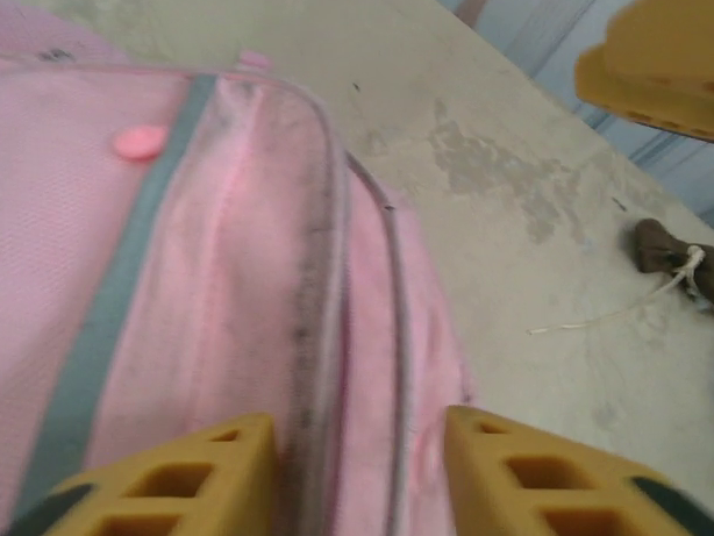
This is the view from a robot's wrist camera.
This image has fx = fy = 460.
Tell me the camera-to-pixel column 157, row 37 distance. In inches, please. 14.2 in.
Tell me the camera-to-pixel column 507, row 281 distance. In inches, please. 14.6 in.
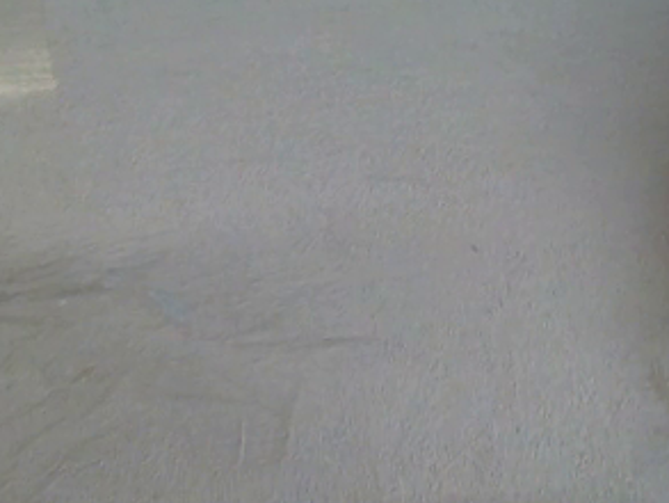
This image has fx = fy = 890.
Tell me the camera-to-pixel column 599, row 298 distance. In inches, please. 8.5 in.
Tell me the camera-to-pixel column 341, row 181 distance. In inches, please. 9.5 in.
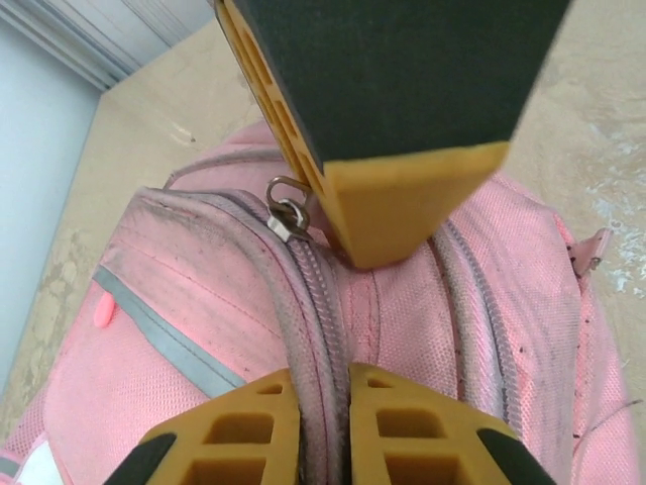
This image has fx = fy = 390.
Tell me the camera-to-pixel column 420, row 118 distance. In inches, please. 2.5 in.
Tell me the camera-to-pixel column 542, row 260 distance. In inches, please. 4.5 in.
